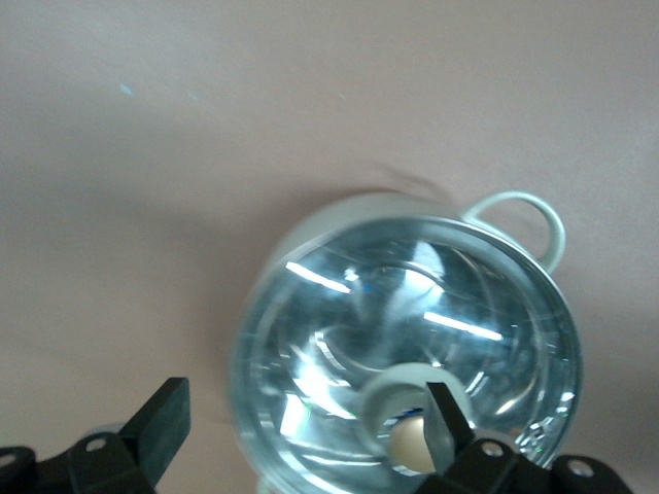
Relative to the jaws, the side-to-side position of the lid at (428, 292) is 3.7 in right.
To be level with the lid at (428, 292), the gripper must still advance 7.5 in.
